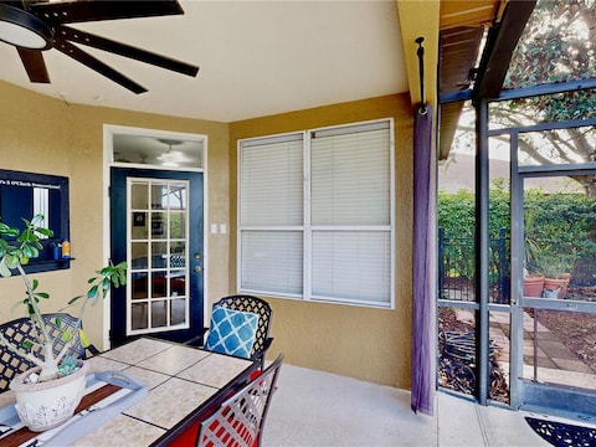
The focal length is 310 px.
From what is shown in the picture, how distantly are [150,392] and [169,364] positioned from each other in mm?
295

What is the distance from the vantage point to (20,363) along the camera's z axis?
6.06ft

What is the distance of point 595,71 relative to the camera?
2.15 metres

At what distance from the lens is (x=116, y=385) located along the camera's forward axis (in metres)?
1.52

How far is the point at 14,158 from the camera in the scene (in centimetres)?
283

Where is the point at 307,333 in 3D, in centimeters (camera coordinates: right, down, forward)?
(11, 112, 320)

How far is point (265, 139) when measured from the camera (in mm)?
3475

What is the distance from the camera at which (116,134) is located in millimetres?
3406

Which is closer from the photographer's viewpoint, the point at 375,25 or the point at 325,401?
the point at 375,25

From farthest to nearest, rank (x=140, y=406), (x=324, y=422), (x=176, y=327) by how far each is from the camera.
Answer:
1. (x=176, y=327)
2. (x=324, y=422)
3. (x=140, y=406)

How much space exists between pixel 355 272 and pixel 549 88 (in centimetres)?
213

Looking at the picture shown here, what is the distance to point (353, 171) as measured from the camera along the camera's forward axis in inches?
119

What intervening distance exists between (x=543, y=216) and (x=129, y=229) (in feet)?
12.6

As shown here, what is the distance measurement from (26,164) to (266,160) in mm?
2149

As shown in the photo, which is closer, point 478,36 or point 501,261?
point 478,36

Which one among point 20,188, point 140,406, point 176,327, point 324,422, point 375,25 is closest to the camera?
point 140,406

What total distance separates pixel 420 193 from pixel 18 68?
10.8ft

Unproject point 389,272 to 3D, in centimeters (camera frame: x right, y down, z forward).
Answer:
(85, 45, 284)

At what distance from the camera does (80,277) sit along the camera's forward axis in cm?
322

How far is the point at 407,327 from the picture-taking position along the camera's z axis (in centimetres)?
274

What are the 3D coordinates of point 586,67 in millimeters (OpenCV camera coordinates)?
(2080, -1120, 2156)

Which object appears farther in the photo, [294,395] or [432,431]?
[294,395]

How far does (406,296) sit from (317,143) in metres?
1.70
